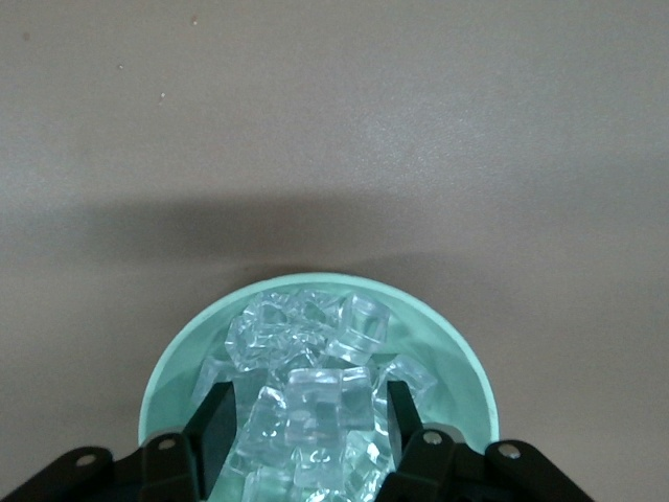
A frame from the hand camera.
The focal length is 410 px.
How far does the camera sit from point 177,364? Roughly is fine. approx. 16 cm
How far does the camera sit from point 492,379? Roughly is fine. approx. 20 cm
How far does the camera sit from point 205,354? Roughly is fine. approx. 17 cm
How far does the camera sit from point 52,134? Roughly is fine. approx. 18 cm
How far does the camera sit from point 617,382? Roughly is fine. approx. 20 cm
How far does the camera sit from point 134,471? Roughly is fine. approx. 11 cm
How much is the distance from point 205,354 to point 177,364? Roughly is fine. approx. 2 cm
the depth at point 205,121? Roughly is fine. approx. 18 cm
